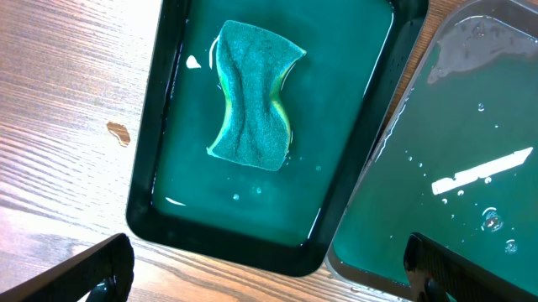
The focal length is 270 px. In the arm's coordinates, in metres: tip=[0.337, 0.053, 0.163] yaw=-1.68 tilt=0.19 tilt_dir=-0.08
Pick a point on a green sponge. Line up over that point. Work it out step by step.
Green sponge: pixel (258, 55)
Where the gripper would land: (269, 147)
Gap right in the image ~ -0.009 m
Gap up in the image ~ 0.074 m
Image right, in the arm's axes = (cos(yaw), sin(yaw)) = (cos(-1.68), sin(-1.68)) = (-0.109, -0.994)
Image up, in the arm's axes = (-sin(yaw), cos(yaw)) = (0.994, -0.109)
Move = gap right * image right + gap up * image up = -0.009 * (-0.109, -0.994) + 0.074 * (0.994, -0.109) = (0.075, 0.001) m
Target = tip + move = (0.337, 0.053) + (0.075, 0.001) = (0.412, 0.054) m
Length of the move = sqrt(0.075**2 + 0.001**2) = 0.075 m
Lined up to begin with (within 0.02 m)? 0.075 >= 0.02, so no
